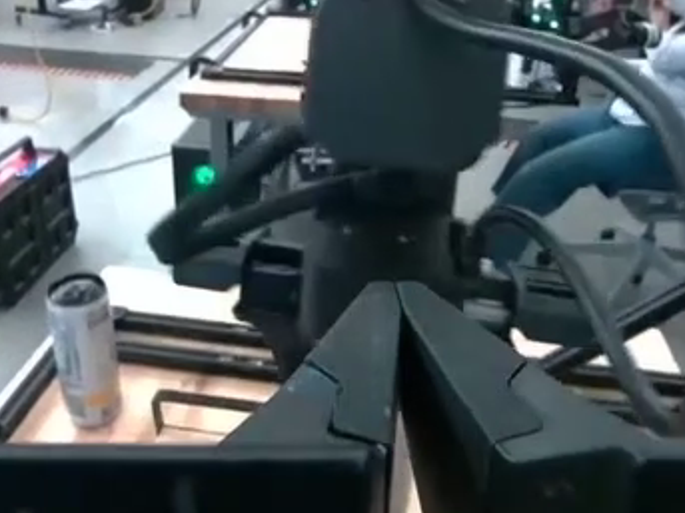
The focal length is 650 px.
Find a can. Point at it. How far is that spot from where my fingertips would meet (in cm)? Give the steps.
Where the fingertips would meet: pixel (399, 314), depth: about 11.0 cm
Can: pixel (80, 318), depth: about 59.7 cm
Ahead = object depth - fingertip depth = 59.7 - 11.0 = 48.7 cm
Right of the fingertips: about -25.0 cm
Down from the fingertips: about 9.0 cm
Total distance = sqrt(ahead^2 + right^2 + down^2) = sqrt(48.7^2 + (-25.0)^2 + 9.0^2) = 55.5 cm
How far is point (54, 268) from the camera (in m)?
2.358
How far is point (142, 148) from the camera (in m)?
3.345
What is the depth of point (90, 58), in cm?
474.1
